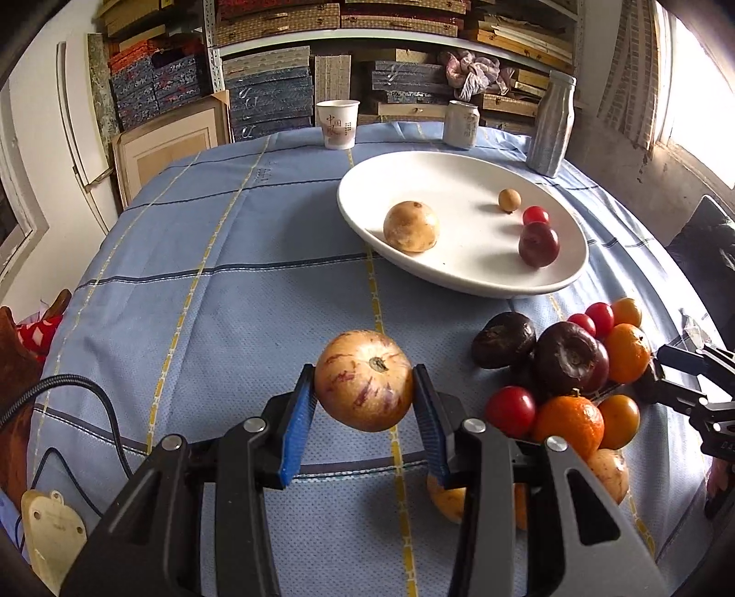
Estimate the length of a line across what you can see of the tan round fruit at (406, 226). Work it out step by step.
True size ≈ 4.4 cm
Edge pixels: (383, 226), (438, 226)
Size in pixels = 438 - 383 = 55 px
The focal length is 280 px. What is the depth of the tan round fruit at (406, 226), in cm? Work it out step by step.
Depth = focal length * true size / size in pixels = 280 * 4.4 / 55 = 22.4 cm
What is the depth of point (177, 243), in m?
0.261
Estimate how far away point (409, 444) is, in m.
0.141
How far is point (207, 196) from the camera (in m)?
0.334
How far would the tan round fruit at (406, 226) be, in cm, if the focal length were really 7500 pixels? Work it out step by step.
Depth = focal length * true size / size in pixels = 7500 * 4.4 / 55 = 600.0 cm
